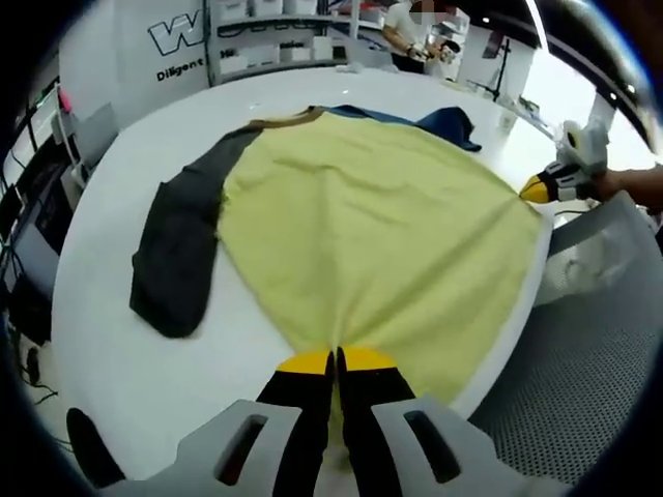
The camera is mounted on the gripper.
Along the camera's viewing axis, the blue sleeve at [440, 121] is thirty centimetres out.
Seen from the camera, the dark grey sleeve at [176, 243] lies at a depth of fifteen centimetres.
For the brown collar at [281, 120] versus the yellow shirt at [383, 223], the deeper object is the brown collar.
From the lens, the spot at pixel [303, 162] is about twenty-three centimetres away.
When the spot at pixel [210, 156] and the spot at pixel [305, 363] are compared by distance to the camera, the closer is the spot at pixel [305, 363].
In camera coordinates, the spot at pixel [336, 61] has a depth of one hundred eighty-one centimetres.
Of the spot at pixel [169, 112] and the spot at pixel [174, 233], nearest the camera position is the spot at pixel [174, 233].
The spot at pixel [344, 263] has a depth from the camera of fifteen centimetres.
